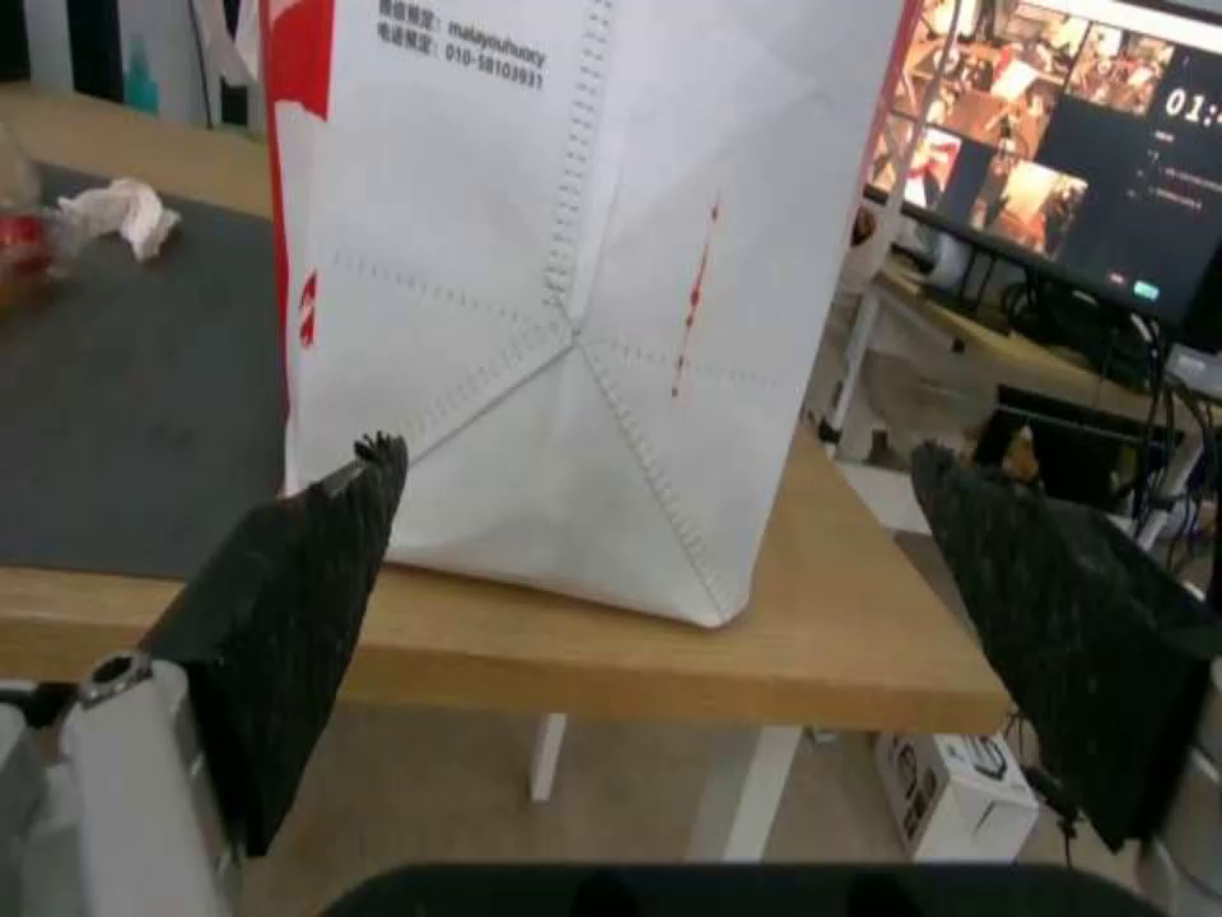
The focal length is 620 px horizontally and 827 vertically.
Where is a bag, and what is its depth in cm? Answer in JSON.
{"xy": [561, 218], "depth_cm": 22.6}
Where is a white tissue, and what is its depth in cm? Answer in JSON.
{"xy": [125, 208], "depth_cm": 43.7}
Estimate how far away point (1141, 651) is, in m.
0.077
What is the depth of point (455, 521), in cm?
25.5
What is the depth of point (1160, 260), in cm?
105.9
